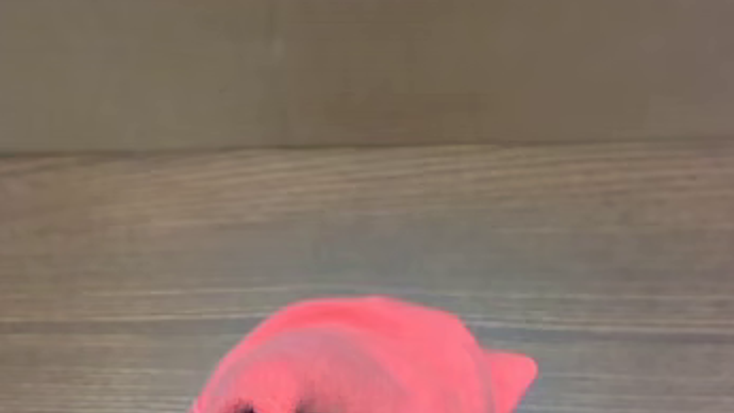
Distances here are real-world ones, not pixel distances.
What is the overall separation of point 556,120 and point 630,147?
0.07 meters

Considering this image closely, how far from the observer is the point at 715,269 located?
54.3 cm

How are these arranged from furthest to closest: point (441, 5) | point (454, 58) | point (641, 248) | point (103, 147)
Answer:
point (103, 147) > point (641, 248) > point (454, 58) > point (441, 5)

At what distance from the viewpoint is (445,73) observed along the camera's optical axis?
523 millimetres

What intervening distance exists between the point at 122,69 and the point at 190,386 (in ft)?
0.80

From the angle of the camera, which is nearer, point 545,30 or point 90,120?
point 545,30

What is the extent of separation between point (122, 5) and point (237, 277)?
22.3cm

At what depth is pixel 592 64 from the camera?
1.709 feet

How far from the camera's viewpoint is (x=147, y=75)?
0.52 meters

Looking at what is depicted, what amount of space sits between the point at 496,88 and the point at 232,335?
274mm

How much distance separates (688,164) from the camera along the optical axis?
59.0 cm

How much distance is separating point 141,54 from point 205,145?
12.2cm

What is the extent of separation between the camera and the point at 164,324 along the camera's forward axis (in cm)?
52.1

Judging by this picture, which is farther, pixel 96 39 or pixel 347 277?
pixel 347 277

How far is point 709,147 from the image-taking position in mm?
598

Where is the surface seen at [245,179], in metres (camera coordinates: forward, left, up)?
(0.589, 0.106, 0.023)

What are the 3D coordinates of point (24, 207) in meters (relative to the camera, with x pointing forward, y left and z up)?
(0.576, 0.302, -0.001)

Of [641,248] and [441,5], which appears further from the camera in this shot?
[641,248]

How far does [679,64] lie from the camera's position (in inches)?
20.63

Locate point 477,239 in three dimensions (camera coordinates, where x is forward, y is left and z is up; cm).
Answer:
(55.6, -8.4, -2.6)

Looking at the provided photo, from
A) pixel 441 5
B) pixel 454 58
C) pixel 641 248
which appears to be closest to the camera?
pixel 441 5

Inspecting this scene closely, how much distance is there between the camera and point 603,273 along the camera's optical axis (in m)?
0.54

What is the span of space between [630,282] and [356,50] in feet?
0.87
